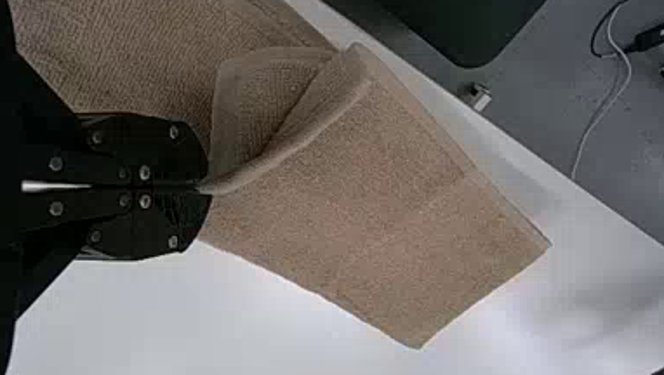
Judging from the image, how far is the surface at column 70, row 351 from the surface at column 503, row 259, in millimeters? Approximately 405 millimeters.
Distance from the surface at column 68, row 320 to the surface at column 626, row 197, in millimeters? Approximately 1948 millimeters.
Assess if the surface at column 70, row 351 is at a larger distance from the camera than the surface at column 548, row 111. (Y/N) N.
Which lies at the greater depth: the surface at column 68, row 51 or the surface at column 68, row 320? The surface at column 68, row 320.
